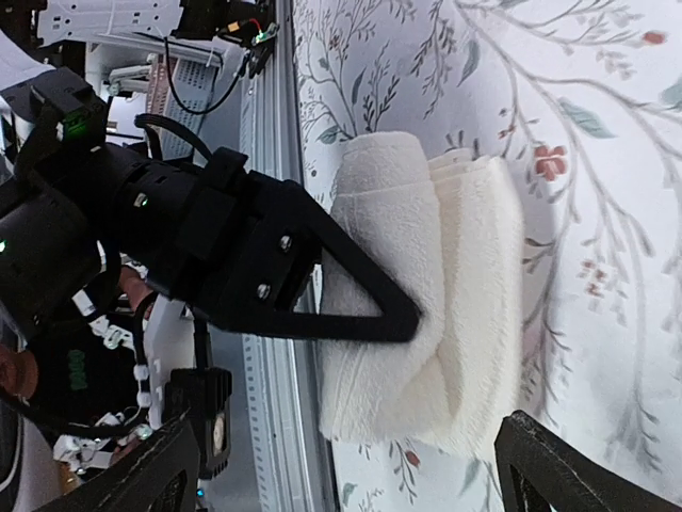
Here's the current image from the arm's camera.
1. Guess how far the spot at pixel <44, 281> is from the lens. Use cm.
12.3 centimeters
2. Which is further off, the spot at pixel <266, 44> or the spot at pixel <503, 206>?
the spot at pixel <266, 44>
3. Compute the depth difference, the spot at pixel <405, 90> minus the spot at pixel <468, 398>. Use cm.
6.1 centimeters
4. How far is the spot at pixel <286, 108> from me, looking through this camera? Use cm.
36.1 centimeters
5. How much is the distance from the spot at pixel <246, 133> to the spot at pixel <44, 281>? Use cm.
37.9 centimeters
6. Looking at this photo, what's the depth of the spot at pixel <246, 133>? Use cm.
46.0 centimeters
